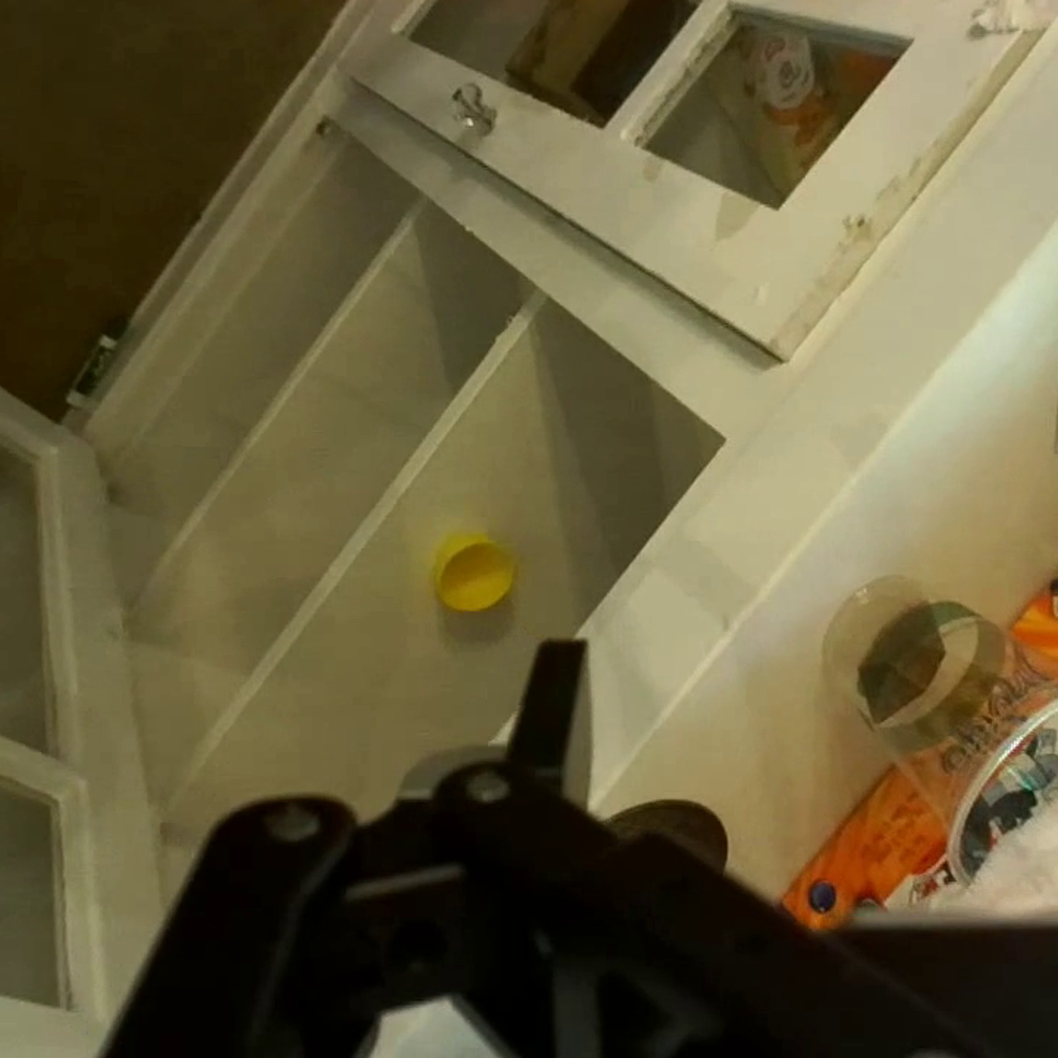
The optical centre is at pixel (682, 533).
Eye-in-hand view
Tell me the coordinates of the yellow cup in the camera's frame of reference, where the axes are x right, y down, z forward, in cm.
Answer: (-15.1, 2.4, 79.0)
